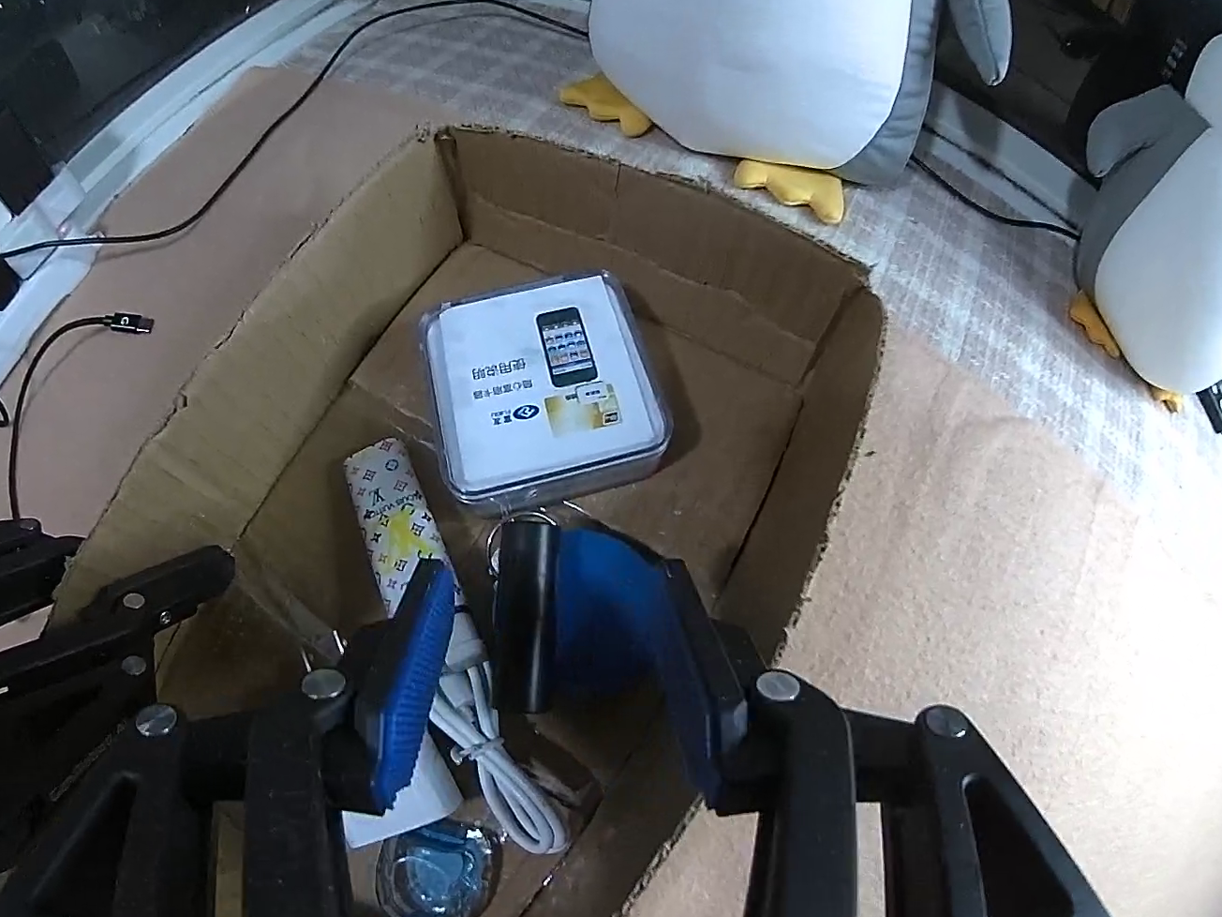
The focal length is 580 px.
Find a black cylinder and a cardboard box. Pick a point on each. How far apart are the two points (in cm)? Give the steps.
Black cylinder: pixel (528, 544), depth ~ 15.5 cm
Cardboard box: pixel (762, 332), depth ~ 19.3 cm
Gap across the image ~ 10.4 cm
Depth gap = 19.3 - 15.5 = 3.8 cm
Straight-line distance = sqrt(gap across the image**2 + depth gap**2) = sqrt(10.4**2 + 3.8**2) = 11.1 cm
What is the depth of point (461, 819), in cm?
14.7
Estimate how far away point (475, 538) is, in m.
0.19
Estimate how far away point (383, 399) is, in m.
0.21
